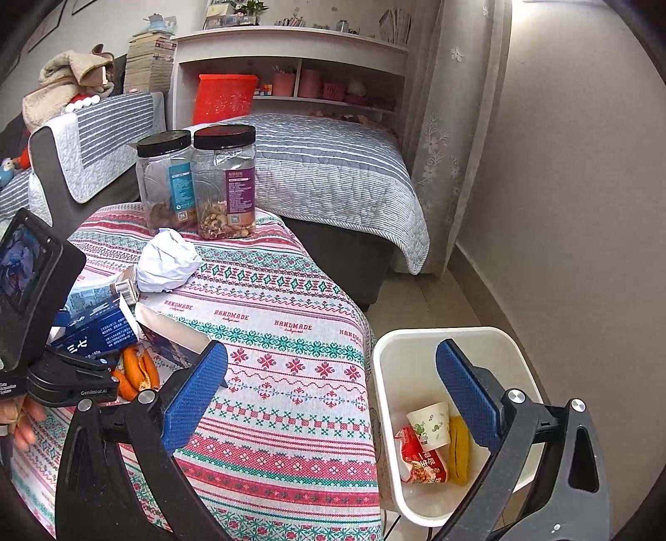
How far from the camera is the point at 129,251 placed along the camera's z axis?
31.7 cm

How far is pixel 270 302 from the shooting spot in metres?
0.295

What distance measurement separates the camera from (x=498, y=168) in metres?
0.626

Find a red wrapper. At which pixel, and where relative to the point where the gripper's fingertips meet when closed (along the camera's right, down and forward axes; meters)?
(421, 462), offset (0.148, 0.288, 0.199)

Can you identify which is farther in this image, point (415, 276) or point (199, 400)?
point (415, 276)

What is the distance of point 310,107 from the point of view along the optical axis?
110.9 cm

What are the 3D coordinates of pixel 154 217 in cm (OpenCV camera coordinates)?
(-29.0, -8.7, 33.7)

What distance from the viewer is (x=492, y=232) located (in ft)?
2.210

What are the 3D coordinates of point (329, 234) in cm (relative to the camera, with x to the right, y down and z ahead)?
(-0.8, -7.0, 48.2)

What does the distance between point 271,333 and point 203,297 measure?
101 mm

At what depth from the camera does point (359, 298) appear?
617mm

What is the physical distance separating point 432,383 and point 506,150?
684mm

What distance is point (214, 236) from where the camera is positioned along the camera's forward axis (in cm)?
36.8

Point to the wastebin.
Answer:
[385,375]

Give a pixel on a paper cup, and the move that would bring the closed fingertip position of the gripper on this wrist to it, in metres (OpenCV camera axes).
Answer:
(431, 425), offset (0.165, 0.223, 0.226)

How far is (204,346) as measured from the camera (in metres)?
0.179

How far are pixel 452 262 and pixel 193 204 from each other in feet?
2.702

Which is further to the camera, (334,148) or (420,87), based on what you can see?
(420,87)

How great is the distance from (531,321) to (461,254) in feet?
1.179
